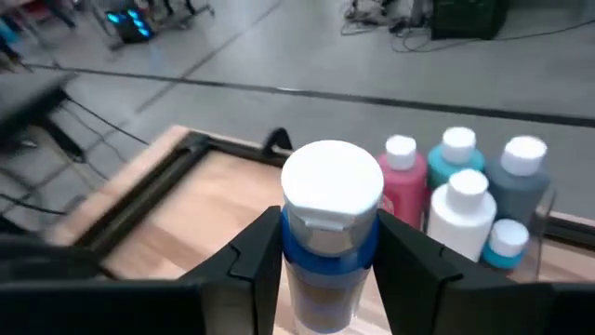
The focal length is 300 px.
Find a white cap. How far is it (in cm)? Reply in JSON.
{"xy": [525, 149], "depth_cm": 25.1}
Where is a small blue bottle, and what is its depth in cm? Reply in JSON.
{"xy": [456, 156], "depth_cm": 28.0}
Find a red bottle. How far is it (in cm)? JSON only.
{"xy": [403, 166], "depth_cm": 29.2}
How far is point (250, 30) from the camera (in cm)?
368.1
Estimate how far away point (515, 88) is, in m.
1.885
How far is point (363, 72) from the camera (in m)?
2.421
